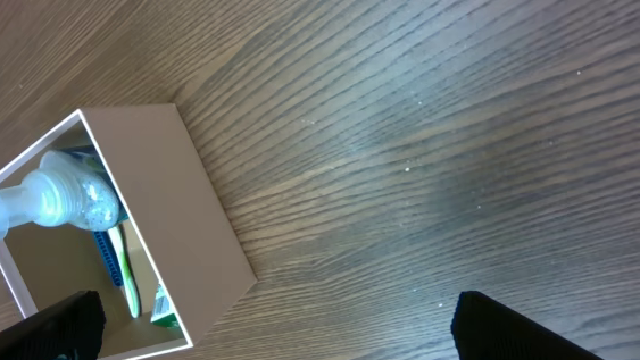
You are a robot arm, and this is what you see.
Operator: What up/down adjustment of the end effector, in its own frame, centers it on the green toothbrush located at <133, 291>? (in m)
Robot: It's 0.215 meters down.
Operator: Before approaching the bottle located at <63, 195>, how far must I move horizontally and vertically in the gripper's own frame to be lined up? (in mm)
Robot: The gripper should go 147 millimeters to the left and 46 millimeters down.
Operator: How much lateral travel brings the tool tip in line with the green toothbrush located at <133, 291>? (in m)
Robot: 0.158 meters to the left or so.
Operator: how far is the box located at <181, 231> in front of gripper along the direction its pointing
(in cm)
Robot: About 17.5 centimeters, forward only.
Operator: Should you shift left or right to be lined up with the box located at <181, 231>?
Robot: The box located at <181, 231>? left.
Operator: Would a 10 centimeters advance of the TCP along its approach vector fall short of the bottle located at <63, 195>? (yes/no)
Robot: yes
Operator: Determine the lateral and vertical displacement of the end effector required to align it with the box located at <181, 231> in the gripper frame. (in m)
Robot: The in-plane displacement from the gripper axis to the box located at <181, 231> amounts to 0.073 meters to the left and 0.088 meters down.
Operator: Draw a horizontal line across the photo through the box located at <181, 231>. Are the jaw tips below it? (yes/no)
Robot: Yes.
